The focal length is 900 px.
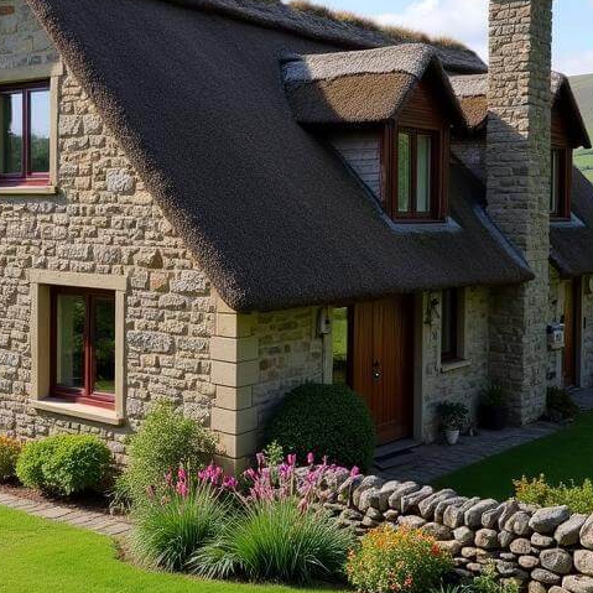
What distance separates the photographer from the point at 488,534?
8.96m

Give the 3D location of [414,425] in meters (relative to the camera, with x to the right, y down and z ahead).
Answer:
(1.95, 2.14, 15.35)

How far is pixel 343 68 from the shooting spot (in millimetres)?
14768

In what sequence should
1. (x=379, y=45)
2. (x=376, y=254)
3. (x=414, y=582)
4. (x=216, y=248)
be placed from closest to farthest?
(x=414, y=582) → (x=216, y=248) → (x=376, y=254) → (x=379, y=45)

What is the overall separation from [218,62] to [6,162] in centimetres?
376

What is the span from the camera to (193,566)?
32.1 feet

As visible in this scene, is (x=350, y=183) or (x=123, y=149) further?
(x=350, y=183)

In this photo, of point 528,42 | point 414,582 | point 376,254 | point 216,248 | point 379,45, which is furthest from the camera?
point 379,45

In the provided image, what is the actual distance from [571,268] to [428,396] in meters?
5.52

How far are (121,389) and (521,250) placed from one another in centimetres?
800

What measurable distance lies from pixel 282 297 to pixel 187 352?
1588 millimetres

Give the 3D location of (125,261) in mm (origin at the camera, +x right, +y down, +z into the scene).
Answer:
(-2343, -481, 12225)

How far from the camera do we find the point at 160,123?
12.0m

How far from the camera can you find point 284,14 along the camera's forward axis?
17.1 metres

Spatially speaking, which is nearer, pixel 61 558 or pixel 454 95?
pixel 61 558

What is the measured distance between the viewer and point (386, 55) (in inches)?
571

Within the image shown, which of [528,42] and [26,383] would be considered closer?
[26,383]

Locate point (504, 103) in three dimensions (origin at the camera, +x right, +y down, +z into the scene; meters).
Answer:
(3.77, -3.53, 16.60)

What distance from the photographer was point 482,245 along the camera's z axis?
51.9 ft

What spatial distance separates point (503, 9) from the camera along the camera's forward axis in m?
16.3

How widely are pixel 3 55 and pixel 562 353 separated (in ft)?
44.2

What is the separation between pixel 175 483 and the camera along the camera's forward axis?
11.2 m

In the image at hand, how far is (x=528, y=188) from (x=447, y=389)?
3909 millimetres
